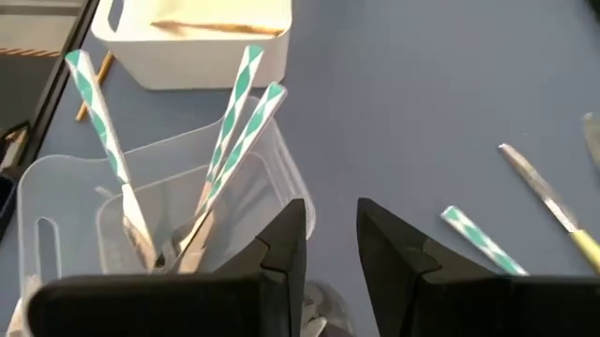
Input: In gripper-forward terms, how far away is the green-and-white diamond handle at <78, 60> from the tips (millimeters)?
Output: Estimated 170 mm.
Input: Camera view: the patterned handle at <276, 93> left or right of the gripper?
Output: From what I can see, left.
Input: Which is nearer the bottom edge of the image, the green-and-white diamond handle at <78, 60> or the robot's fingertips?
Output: The robot's fingertips are nearer the bottom of the image than the green-and-white diamond handle at <78, 60>.
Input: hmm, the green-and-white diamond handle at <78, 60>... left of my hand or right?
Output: The answer is left.
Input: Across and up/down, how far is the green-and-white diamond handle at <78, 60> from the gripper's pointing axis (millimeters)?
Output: It's 194 mm to the left and 53 mm up in the gripper's frame.
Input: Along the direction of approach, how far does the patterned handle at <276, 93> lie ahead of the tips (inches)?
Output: The patterned handle at <276, 93>: 5.9 in.
